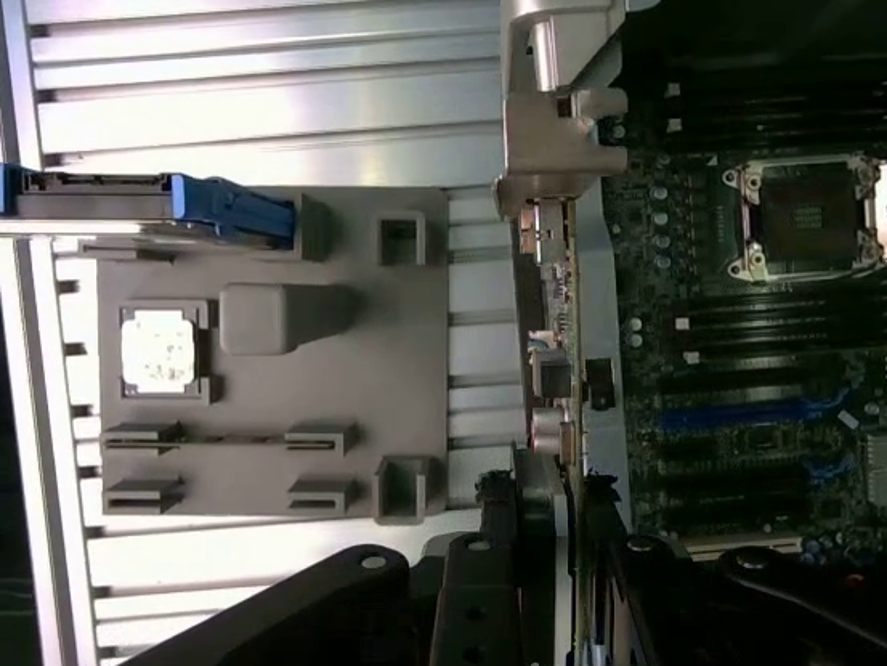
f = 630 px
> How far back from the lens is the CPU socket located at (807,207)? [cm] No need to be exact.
38 cm
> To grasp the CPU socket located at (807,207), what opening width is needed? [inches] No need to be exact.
3 in
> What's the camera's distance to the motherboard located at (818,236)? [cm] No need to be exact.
38 cm
